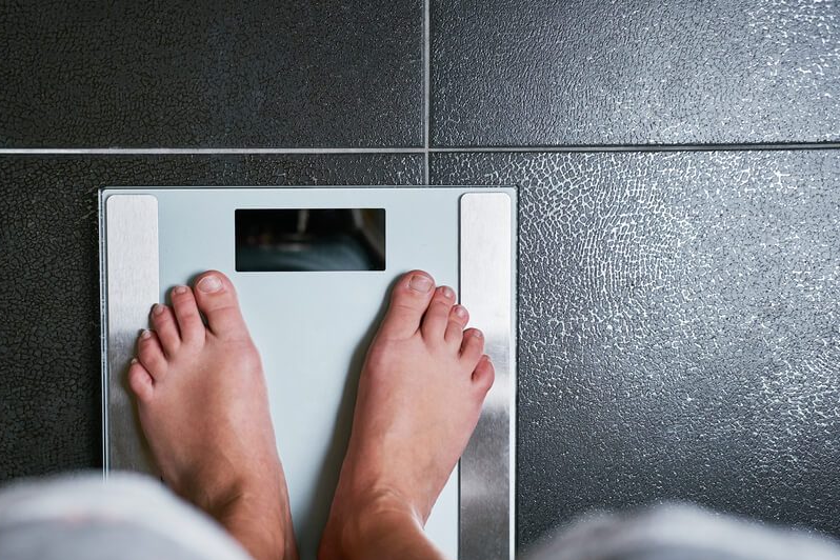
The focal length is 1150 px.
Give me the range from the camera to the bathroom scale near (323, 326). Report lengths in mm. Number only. 837
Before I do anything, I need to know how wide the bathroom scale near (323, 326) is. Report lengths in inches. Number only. 11.0
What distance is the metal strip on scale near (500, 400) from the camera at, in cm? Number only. 84.7
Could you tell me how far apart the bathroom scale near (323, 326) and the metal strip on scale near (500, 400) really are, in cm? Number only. 14.2
